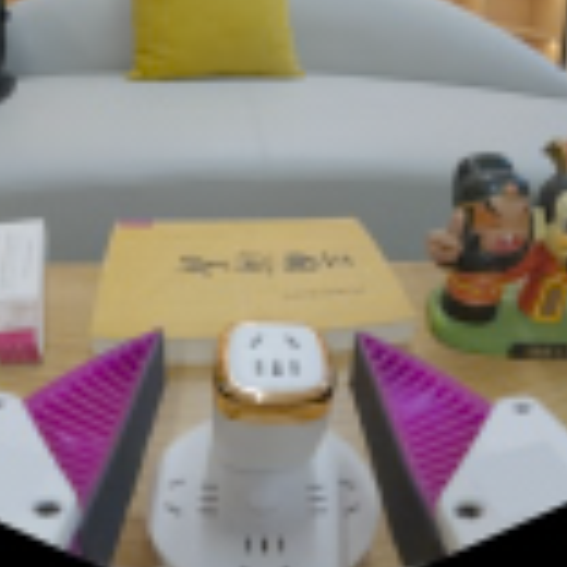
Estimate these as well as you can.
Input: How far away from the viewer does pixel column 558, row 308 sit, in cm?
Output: 30.3 centimetres
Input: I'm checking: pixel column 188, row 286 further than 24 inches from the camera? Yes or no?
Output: no
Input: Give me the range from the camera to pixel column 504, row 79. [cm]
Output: 110.1 centimetres
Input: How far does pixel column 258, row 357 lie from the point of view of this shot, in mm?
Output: 173 millimetres
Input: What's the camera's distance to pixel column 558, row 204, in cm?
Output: 26.5 centimetres
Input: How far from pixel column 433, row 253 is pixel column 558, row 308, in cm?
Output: 11.8 centimetres
